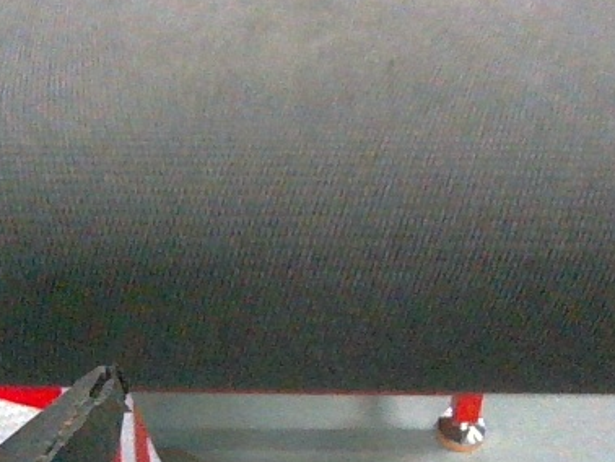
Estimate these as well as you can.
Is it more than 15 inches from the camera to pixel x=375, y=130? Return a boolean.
false
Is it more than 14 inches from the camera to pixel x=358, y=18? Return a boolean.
false
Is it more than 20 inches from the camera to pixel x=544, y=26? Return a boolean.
false
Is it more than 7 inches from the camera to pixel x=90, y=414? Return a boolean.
false
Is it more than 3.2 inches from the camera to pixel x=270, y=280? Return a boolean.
true
